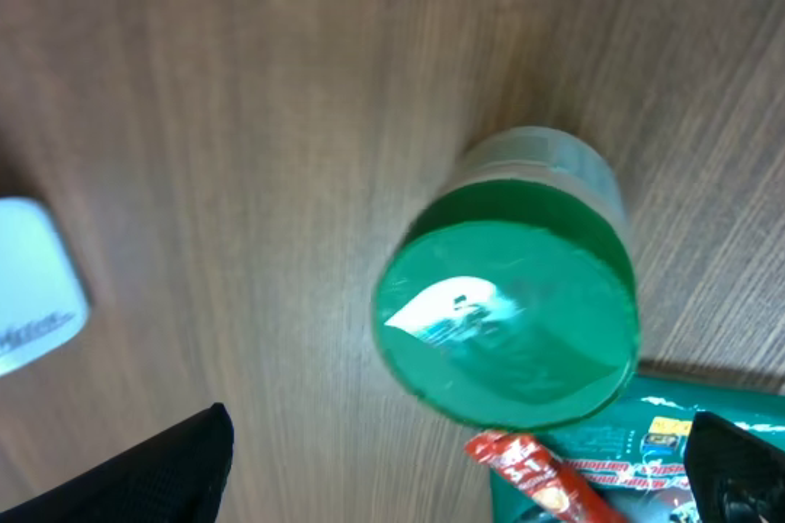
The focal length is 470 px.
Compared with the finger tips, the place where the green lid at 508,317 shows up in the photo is higher.
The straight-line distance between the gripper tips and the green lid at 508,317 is 0.03 meters.
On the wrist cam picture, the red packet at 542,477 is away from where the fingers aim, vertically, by 0.12 meters down.
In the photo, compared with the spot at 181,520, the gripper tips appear higher.
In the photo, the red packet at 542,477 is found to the right of the gripper.
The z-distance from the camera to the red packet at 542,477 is 0.22 meters.
